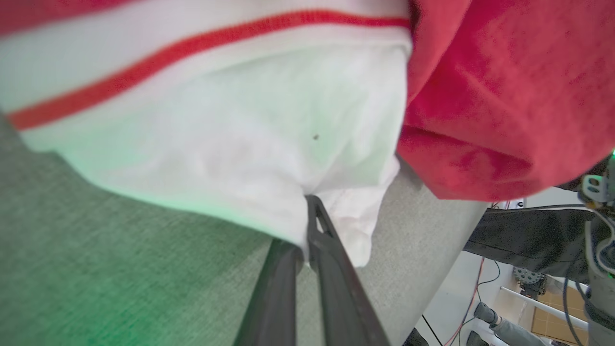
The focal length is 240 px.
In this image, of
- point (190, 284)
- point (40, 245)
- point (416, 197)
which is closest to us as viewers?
point (40, 245)

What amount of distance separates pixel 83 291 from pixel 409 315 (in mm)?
231

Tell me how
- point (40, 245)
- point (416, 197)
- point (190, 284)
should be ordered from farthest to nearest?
point (416, 197), point (190, 284), point (40, 245)

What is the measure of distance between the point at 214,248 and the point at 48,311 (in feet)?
0.161

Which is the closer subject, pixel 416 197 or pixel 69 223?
pixel 69 223

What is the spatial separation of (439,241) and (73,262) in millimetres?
231

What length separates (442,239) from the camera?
0.205 meters

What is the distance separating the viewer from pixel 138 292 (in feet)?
0.252

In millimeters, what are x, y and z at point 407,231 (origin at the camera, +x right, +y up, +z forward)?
(72, -46, 168)

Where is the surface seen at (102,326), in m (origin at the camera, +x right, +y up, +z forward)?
(-0.066, -0.052, 0.073)

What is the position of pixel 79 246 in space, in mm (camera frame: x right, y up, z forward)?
(-66, -23, 67)

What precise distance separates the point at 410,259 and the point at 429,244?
26 mm

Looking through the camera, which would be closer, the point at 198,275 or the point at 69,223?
the point at 69,223

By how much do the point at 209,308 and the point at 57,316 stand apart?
0.045m

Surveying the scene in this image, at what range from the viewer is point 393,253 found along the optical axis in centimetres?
16.5

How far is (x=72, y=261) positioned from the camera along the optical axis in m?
0.066

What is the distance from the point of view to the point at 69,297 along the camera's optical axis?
6.7 centimetres

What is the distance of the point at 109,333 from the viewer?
0.075 metres

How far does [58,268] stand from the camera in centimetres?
6.5

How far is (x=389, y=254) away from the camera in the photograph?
6.37 inches

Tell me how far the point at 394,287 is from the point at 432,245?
50 millimetres

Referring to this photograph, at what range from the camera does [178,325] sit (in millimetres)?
86
